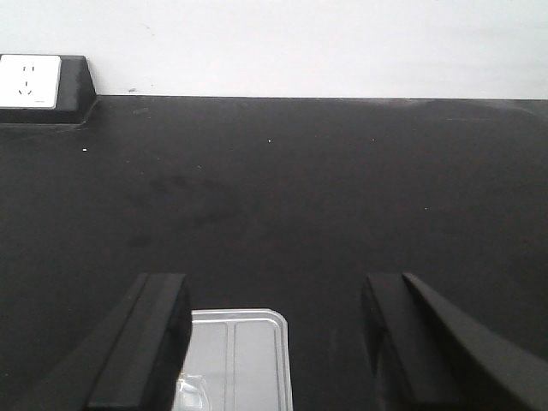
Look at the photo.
pixel x=312, y=211 depth estimate:
52.4 centimeters
pixel x=371, y=60 range from camera:
69.4 centimeters
measured depth of pixel x=515, y=38:
68.2 centimeters
nearer item, pixel x=62, y=75 vs pixel x=213, y=331:
pixel x=213, y=331
lens-to-pixel x=23, y=366 distance:
36.7 centimeters
